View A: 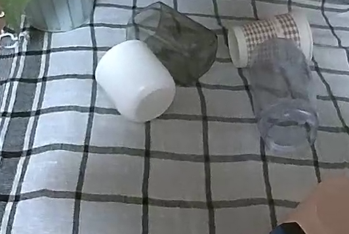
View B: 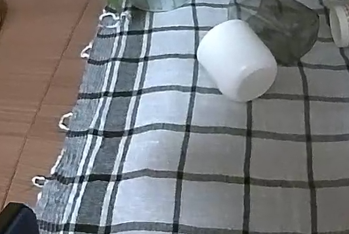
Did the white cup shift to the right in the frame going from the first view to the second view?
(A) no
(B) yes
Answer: B
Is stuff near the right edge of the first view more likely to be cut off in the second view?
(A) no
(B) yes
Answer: B
